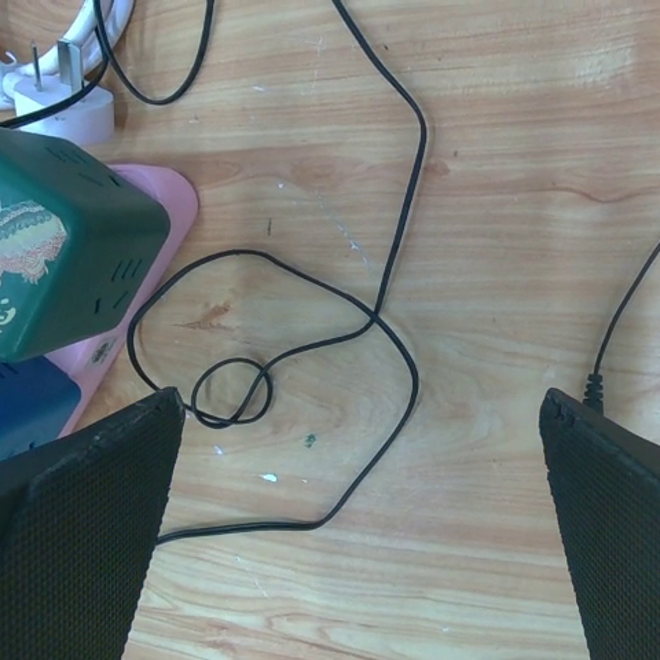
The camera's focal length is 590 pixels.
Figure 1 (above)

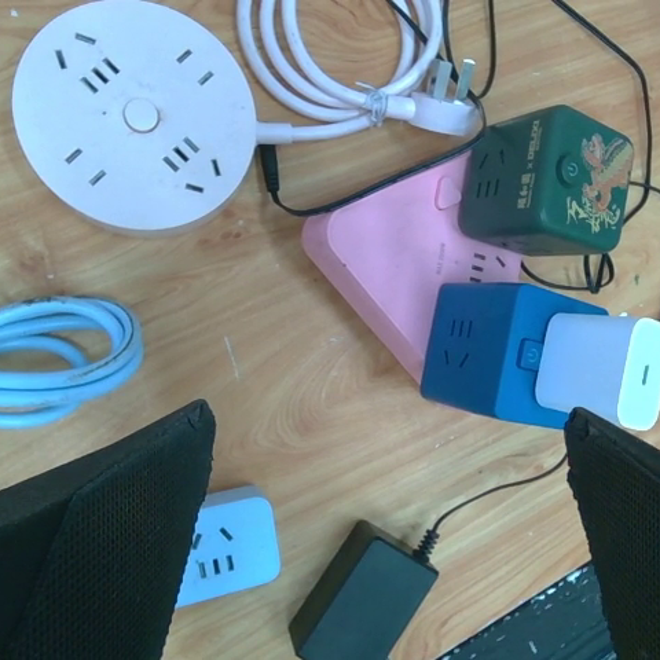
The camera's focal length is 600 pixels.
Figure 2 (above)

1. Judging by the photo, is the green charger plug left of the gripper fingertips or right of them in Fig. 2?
right
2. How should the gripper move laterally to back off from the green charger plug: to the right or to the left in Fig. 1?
right
